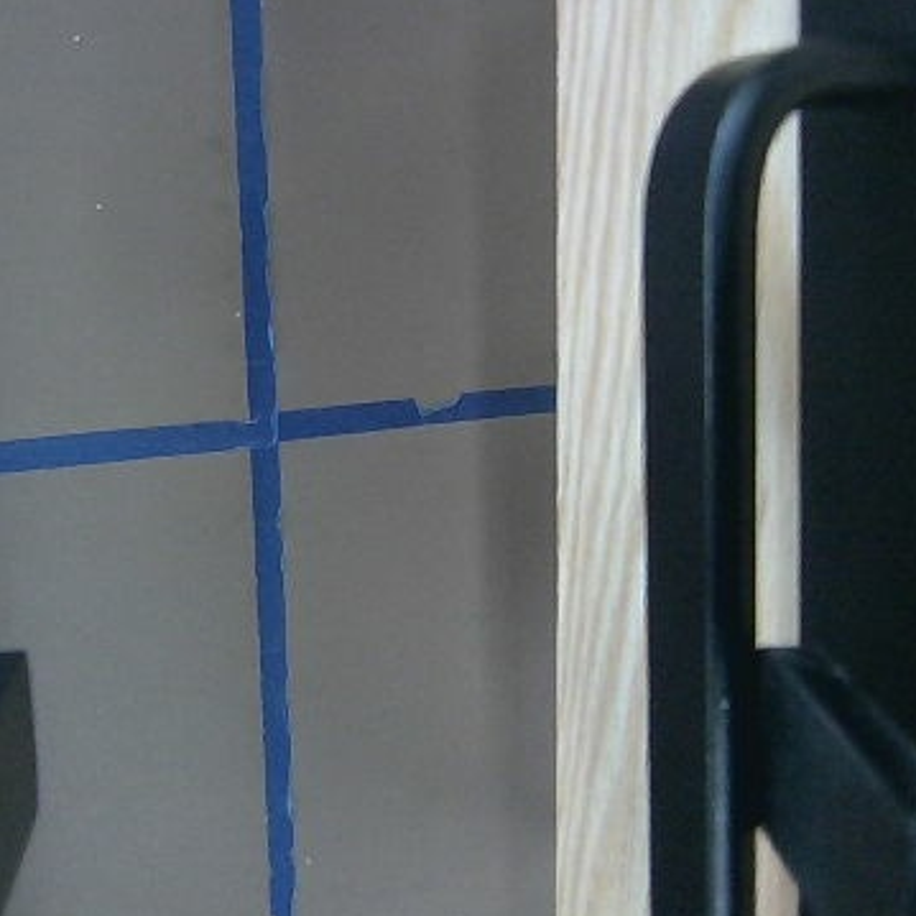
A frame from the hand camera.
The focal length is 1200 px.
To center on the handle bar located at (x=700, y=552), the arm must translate right.
